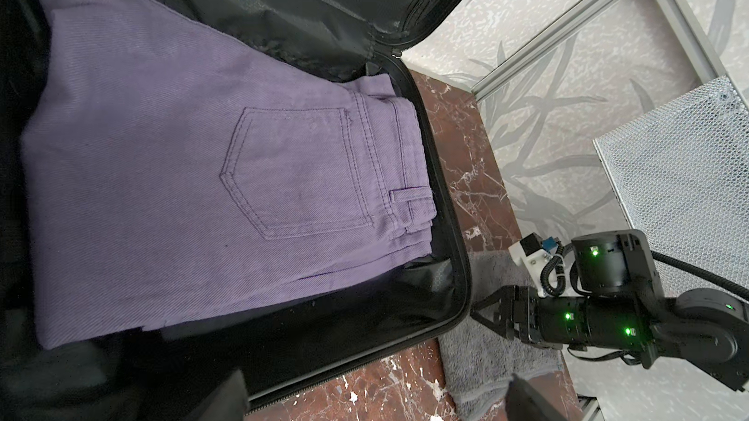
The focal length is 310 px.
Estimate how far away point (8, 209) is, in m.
0.164
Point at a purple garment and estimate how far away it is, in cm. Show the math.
Location: (229, 180)
Opposite edges: (24, 165), (400, 98)
Apparent span = √((400 − 24)² + (165 − 98)²) = 382 px
Actual span ≈ 32.5 cm
Depth = focal length × actual span / apparent span = 310 × 32.5 / 382 = 26.4 cm
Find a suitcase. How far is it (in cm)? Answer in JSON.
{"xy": [331, 7], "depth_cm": 34.6}
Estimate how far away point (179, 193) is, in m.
0.235
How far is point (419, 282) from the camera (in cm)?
38.2
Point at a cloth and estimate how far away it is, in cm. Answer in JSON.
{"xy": [483, 358], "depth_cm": 48.8}
